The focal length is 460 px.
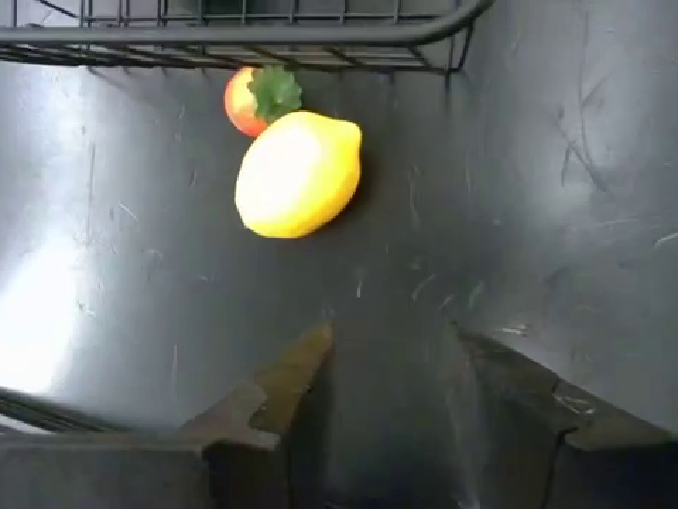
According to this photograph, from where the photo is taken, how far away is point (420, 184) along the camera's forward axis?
0.23 m

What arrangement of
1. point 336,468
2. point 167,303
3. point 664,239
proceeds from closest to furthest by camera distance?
1. point 664,239
2. point 336,468
3. point 167,303

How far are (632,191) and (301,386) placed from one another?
0.20 metres

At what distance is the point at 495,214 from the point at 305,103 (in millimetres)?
114

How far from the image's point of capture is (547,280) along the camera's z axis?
215mm

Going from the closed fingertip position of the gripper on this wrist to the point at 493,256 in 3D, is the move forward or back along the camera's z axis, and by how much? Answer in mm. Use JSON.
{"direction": "forward", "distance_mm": 112}

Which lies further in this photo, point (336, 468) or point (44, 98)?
point (44, 98)

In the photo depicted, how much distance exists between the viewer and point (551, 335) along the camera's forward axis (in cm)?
21.6

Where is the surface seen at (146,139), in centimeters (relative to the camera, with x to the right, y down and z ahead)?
(-11.6, -6.9, 27.8)

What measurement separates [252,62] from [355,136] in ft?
0.24

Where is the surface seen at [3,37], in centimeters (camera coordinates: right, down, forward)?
(-12.5, -8.1, 17.3)

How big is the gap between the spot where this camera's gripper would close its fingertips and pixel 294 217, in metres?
0.11

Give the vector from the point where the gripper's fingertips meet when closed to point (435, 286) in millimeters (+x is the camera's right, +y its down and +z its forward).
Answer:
(37, -4, 122)

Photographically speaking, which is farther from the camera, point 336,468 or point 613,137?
point 336,468

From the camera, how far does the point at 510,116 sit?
0.21 meters

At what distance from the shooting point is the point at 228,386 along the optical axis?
0.895ft

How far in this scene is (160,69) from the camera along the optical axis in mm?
272

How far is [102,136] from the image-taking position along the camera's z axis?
288mm

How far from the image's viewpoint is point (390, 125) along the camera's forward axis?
0.763 ft

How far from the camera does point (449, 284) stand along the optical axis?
22.9 centimetres

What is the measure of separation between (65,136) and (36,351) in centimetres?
14.9

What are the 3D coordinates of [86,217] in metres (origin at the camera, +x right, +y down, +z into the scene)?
(-0.162, -0.024, 0.296)

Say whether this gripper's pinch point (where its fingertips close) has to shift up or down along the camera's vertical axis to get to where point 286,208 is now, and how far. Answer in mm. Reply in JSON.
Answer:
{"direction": "up", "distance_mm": 41}

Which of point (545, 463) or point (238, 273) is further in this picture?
point (238, 273)

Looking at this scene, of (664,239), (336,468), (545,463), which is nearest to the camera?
(545,463)

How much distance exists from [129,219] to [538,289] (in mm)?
240
